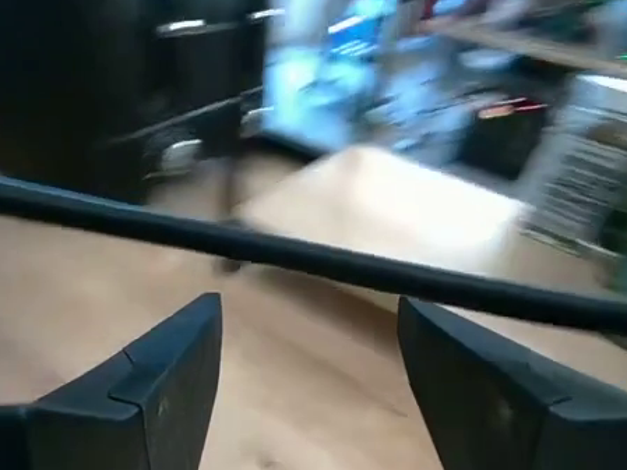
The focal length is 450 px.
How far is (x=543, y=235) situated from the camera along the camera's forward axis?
1.121 ft

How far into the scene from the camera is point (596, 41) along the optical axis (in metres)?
1.683

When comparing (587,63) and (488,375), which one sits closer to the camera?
(488,375)

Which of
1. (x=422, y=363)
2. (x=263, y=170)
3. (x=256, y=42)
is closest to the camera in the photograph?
(x=422, y=363)

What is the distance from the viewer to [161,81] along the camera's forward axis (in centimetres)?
30.5

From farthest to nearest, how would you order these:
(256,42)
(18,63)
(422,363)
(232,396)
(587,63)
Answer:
(587,63) > (256,42) > (18,63) > (232,396) > (422,363)

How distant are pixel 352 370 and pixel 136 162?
0.672 feet

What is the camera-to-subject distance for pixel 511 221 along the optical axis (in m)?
0.375

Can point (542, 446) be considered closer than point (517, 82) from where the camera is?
Yes

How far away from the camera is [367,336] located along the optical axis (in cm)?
29.3

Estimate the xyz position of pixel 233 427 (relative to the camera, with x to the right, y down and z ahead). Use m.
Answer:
(-0.039, 0.093, 0.215)

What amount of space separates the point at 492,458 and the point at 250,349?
0.656 feet

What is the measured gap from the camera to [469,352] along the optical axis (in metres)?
0.078

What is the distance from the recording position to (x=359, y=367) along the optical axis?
0.270 m

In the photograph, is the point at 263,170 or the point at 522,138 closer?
the point at 263,170

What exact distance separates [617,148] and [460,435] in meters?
0.274

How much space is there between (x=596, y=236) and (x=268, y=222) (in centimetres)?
21.8

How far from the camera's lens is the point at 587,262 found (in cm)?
32.9

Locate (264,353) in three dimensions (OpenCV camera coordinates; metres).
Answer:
(-0.029, 0.069, 0.260)

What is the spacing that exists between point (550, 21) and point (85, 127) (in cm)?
190.8

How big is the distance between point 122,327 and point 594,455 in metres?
0.242

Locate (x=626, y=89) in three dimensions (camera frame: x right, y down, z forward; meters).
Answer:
(0.177, -0.083, 0.276)

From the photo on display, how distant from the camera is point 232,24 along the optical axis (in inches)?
13.93
